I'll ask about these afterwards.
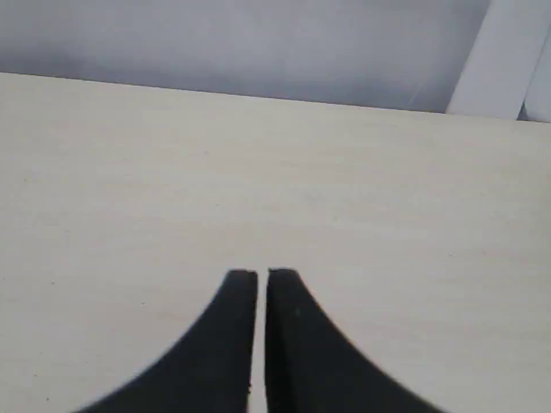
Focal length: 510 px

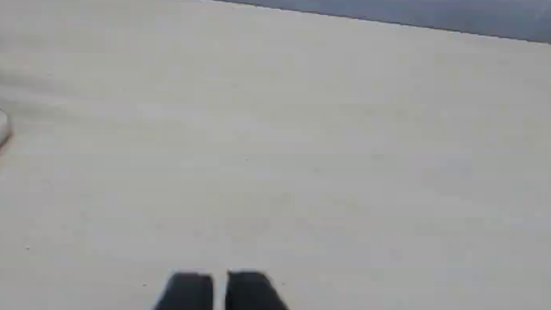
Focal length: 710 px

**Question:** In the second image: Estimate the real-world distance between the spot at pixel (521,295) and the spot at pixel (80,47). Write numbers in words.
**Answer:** Thirty-seven centimetres.

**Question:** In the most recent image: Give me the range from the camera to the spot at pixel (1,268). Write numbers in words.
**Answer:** Thirty-five centimetres.

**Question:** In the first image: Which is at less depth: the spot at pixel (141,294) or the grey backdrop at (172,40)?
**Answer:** The spot at pixel (141,294).

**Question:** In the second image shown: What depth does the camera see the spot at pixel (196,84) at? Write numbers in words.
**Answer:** Fifty-four centimetres.

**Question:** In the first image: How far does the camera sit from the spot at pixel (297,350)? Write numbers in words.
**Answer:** Eight centimetres.

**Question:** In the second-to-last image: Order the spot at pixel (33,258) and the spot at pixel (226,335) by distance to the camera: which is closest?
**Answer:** The spot at pixel (226,335).

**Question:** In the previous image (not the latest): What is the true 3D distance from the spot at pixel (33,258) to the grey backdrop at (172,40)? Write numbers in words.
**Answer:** Forty centimetres.

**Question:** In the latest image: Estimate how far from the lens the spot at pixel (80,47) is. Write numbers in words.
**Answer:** Fifty-six centimetres.

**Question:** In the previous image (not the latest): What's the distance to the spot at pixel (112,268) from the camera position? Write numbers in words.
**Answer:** Thirty-eight centimetres.

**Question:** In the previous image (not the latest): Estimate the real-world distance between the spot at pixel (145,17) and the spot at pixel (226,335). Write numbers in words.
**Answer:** Sixty-five centimetres.

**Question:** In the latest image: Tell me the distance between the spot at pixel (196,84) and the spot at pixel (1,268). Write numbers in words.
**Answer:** Twenty-four centimetres.

